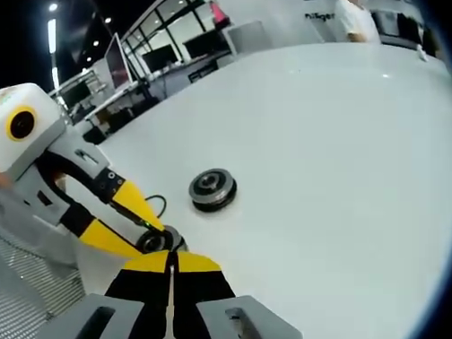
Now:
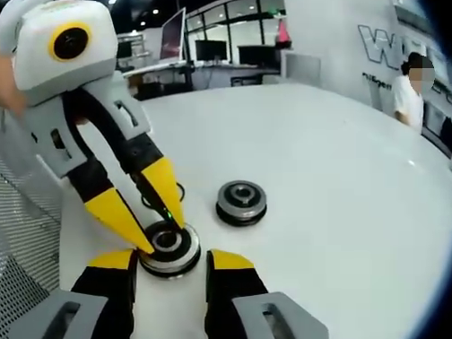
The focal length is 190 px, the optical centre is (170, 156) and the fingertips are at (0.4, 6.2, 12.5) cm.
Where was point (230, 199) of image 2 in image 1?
[199, 191]
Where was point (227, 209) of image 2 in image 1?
[199, 200]
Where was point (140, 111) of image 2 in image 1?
[97, 152]
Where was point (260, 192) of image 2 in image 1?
[224, 173]
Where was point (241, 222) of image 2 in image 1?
[217, 206]
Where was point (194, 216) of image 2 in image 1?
[174, 216]
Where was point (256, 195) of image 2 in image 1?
[221, 177]
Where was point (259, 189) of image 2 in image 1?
[223, 171]
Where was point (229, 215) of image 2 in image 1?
[203, 204]
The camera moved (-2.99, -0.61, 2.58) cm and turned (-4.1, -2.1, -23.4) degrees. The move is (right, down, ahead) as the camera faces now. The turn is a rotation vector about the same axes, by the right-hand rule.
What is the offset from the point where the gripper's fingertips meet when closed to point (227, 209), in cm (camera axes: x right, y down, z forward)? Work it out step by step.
In image 1: (199, 200)
Lens distortion: too large to triangulate
Depth by eye ≈ 13.9 cm
Right of the camera ≈ 4.4 cm
Down from the camera ≈ 4.1 cm
Offset = (right, down, depth) − fingertips = (4.4, 4.1, 13.9) − (0.4, 6.2, 12.5) = (4.0, -2.1, 1.4) cm
Between the fingers? no
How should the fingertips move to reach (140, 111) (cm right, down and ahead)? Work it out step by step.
In image 1: (97, 152)
Lens distortion: too large to triangulate
Depth by eye ≈ 13.1 cm
Right of the camera = (x − centre x) × depth ÷ focal length = (140 − 170) × 13.1 ÷ 190 = -2.1 cm
Down from the camera = (y − centre y) × depth ÷ focal length = (111 − 156) × 13.1 ÷ 190 = -3.1 cm
Offset = (right, down, depth) − fingertips = (-2.1, -3.1, 13.1) − (0.4, 6.2, 12.5) = (-2.5, -9.3, 0.6) cm
Between the fingers? no
